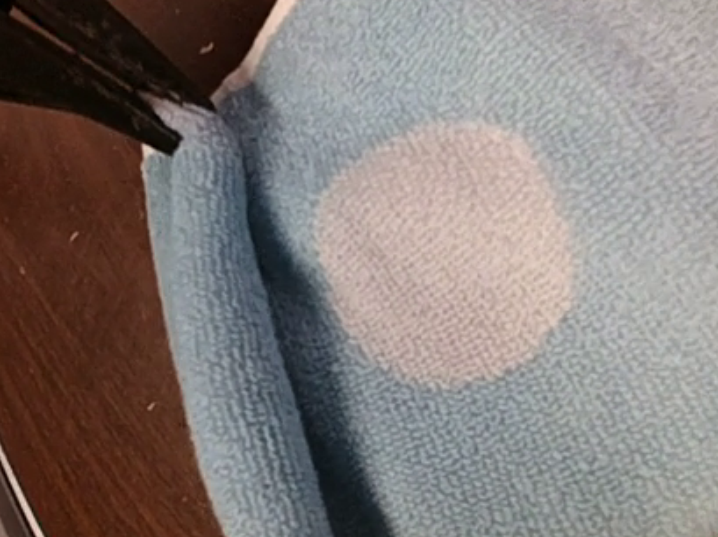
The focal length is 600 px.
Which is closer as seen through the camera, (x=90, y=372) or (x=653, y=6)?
(x=653, y=6)

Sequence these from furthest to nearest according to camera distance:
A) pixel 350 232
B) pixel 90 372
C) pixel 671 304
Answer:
pixel 90 372 > pixel 350 232 > pixel 671 304

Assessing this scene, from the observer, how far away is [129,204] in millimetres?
160

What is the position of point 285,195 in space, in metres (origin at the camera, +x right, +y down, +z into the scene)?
(-0.014, -0.014, 0.114)

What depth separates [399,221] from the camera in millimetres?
102

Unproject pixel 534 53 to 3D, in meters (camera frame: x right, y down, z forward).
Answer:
(0.029, -0.036, 0.092)

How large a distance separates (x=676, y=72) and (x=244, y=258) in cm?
8.1

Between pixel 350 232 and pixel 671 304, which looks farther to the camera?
pixel 350 232

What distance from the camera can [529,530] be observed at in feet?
0.27

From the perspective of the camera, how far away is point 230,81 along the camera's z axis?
133mm

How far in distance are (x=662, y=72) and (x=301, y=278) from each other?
0.07 m

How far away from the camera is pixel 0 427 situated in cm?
18.2

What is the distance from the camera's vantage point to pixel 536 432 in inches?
3.36

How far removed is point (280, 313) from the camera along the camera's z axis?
110 mm

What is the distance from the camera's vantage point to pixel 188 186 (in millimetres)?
111

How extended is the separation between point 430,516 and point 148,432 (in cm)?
8.4

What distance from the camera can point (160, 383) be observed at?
0.467 ft

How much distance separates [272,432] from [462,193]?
0.05 m

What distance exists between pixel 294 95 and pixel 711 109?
0.08m

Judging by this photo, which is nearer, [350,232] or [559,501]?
[559,501]

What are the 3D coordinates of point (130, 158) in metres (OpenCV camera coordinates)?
(-0.066, -0.033, 0.163)

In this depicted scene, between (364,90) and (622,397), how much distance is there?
7.0 cm

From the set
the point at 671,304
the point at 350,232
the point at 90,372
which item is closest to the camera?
the point at 671,304
